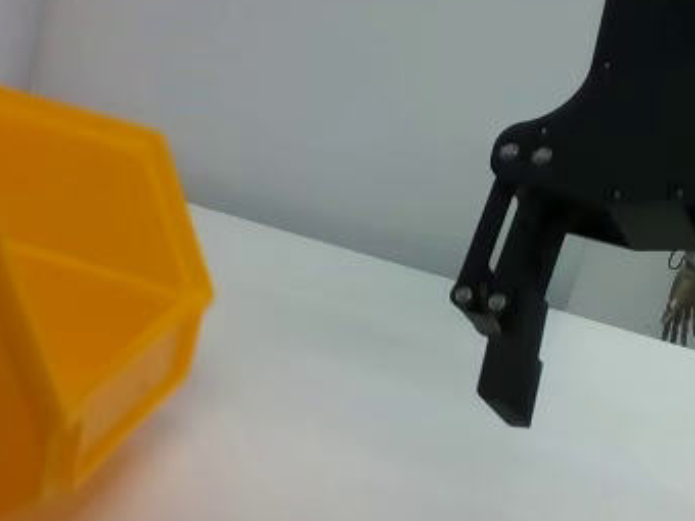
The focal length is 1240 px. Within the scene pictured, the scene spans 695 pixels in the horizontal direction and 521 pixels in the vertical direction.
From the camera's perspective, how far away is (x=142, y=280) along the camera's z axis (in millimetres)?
508

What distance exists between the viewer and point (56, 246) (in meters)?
0.512

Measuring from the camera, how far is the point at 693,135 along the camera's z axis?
0.326m

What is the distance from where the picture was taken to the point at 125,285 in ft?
1.659

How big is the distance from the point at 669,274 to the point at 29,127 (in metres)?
2.278

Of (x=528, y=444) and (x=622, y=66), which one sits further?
(x=528, y=444)

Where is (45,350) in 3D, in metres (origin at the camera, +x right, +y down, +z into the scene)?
(-0.090, 0.027, 0.382)

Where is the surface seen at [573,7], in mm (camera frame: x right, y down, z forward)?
(145, -164, 793)

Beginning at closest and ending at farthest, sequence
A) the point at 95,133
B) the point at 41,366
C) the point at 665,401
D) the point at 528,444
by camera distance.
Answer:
the point at 41,366 < the point at 95,133 < the point at 528,444 < the point at 665,401

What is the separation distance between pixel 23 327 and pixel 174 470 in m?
0.133

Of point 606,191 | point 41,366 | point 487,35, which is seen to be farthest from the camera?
point 487,35

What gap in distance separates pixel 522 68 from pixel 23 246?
0.403 meters

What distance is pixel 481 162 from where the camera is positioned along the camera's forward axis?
83.1 centimetres

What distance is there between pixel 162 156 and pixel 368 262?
32.4 cm

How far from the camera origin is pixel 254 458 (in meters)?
0.520

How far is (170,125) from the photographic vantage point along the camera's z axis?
87.6 cm

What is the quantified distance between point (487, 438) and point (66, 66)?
0.451 meters

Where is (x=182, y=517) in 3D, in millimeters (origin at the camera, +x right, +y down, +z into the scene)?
(-60, 94, 464)

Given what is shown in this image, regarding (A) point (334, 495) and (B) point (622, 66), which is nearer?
(B) point (622, 66)

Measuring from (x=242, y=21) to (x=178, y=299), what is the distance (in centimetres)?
39.0

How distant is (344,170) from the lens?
0.854 metres

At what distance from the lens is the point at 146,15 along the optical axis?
2.829 ft

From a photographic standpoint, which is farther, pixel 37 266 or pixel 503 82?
pixel 503 82
